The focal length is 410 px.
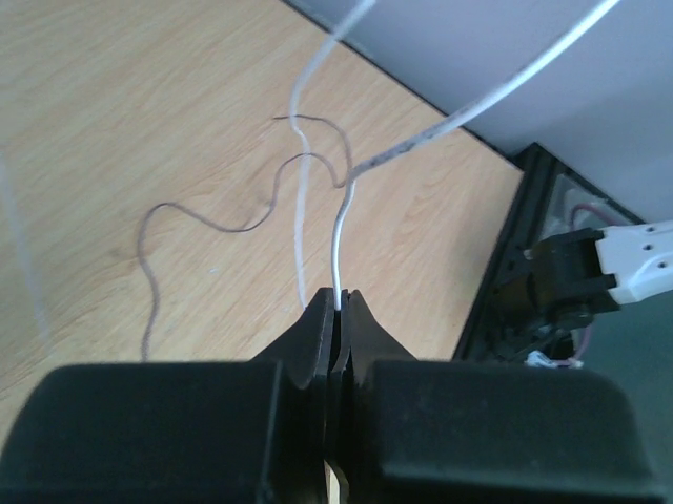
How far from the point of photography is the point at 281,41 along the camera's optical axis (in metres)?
0.58

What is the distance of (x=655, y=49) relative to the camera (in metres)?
0.51

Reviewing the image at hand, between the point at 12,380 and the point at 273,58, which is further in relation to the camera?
the point at 273,58

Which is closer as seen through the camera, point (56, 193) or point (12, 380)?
point (12, 380)

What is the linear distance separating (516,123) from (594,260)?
35.9 centimetres

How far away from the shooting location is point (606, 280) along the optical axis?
0.37m

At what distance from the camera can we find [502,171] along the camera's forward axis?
0.62 metres

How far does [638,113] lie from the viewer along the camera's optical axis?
0.57m

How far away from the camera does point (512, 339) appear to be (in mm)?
482

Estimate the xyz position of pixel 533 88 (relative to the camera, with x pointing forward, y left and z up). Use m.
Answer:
(0.611, -0.295, 0.246)

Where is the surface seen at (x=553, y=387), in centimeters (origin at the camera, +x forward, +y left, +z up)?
(3.3, -1.7, -1.1)

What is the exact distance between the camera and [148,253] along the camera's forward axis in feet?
1.32

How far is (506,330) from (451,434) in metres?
0.50

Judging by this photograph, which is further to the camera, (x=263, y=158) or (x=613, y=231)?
(x=263, y=158)

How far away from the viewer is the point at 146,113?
463mm

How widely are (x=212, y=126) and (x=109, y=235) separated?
0.577 ft

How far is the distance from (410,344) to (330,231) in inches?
6.16

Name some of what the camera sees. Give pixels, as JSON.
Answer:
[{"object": "white strand", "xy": [338, 242]}]
